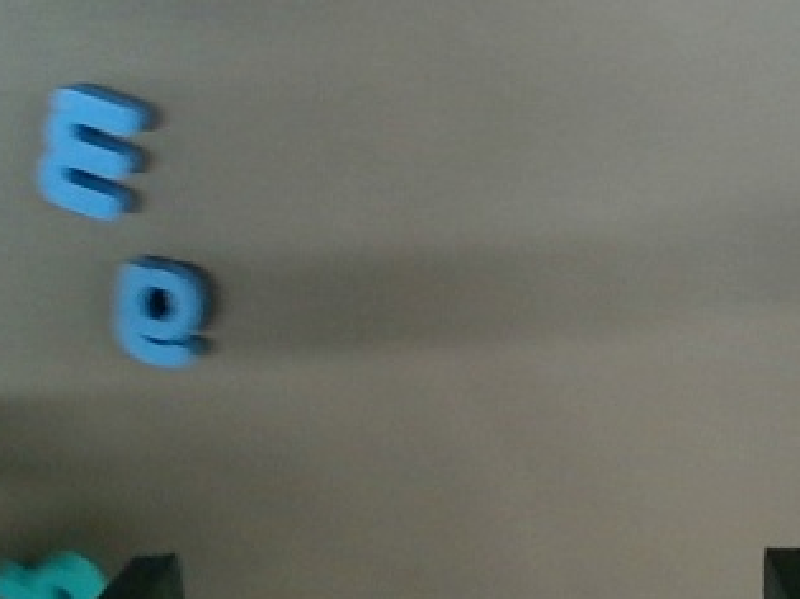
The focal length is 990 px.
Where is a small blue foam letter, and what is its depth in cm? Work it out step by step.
Pixel: (87, 158)
Edge pixels: (78, 212), (108, 88)
Span in the image = sqrt((108 - 78)^2 + (212 - 88)^2) = 128 px
Physical span: about 3.8 cm
Distance from the camera = focal length * physical span / span in the image = 990 * 3.8 / 128 = 29.4 cm
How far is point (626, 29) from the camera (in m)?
0.272
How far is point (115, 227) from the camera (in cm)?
29.6
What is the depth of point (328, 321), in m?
0.304
